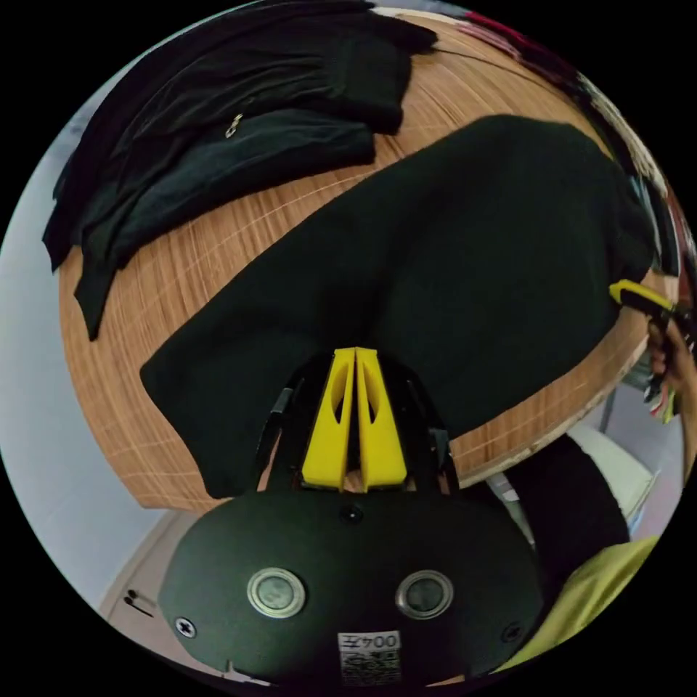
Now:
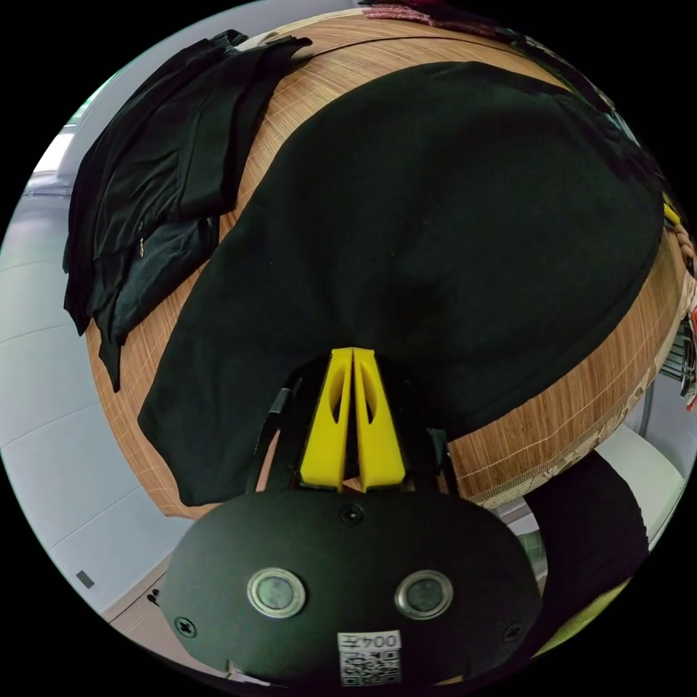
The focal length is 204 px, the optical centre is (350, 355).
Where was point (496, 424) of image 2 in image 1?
[567, 375]
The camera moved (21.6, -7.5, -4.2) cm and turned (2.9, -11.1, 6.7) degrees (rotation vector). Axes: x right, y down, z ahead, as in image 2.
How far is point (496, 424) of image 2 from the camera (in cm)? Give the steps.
Match in image 1: (567, 375)
Lens distortion: too large to triangulate
Depth by eye ≈ 17.8 cm
